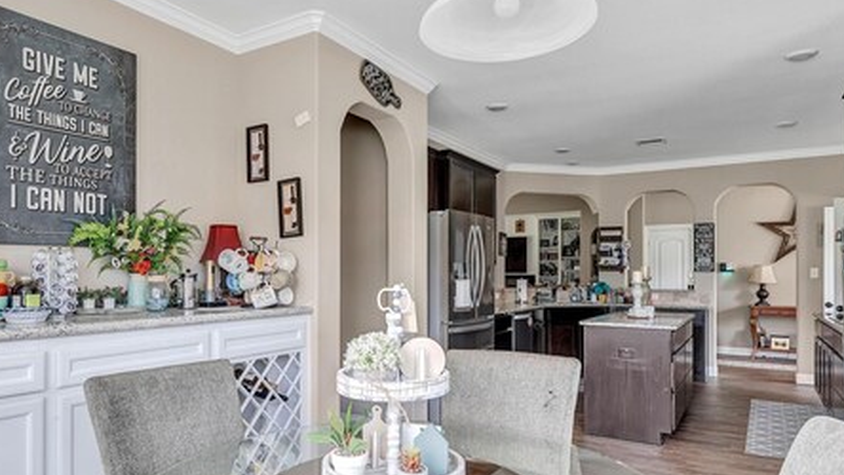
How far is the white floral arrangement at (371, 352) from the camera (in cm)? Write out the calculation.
Endpoints: (344, 354), (399, 355)
Real span ≈ 13.0 cm
Span in the image = sqrt((399 - 344)^2 + (355 - 354)^2) = 55 px
Focal length ≈ 580 px
Depth = focal length * real span / span in the image = 580 * 13.0 / 55 = 137.1 cm
